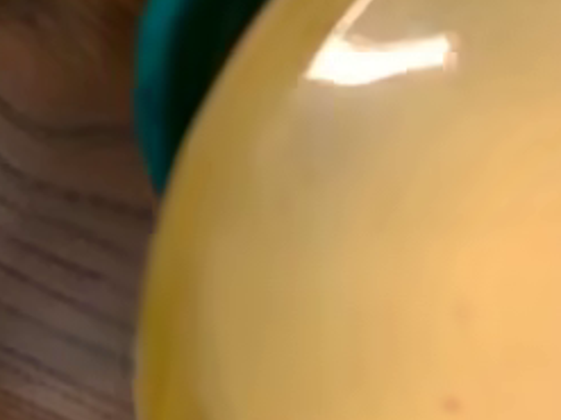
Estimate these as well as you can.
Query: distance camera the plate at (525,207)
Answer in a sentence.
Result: In camera coordinates, the plate at (525,207) has a depth of 14.1 centimeters.
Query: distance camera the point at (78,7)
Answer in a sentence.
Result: In camera coordinates, the point at (78,7) has a depth of 12.9 centimeters.
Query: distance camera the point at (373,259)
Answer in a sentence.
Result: In camera coordinates, the point at (373,259) has a depth of 13.7 centimeters.
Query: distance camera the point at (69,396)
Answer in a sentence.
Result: In camera coordinates, the point at (69,396) has a depth of 16.2 centimeters.
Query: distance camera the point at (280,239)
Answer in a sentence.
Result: In camera coordinates, the point at (280,239) has a depth of 13.0 centimeters.
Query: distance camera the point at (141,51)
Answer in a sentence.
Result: In camera coordinates, the point at (141,51) has a depth of 11.8 centimeters.
